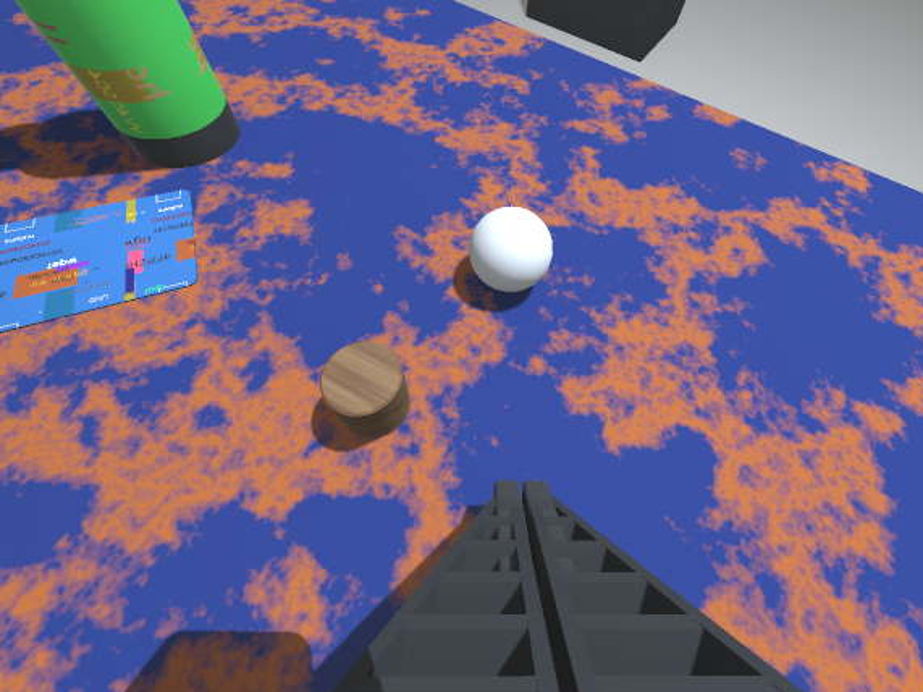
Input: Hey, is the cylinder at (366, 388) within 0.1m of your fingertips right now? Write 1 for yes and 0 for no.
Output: 1
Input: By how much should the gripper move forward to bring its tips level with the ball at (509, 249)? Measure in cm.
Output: 3.6cm
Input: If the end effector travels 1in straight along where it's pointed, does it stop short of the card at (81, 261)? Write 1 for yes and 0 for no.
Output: 1
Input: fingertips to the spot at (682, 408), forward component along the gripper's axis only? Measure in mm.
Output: 36mm
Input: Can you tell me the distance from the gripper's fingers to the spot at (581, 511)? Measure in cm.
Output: 2.8cm
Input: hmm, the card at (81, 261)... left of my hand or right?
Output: Left
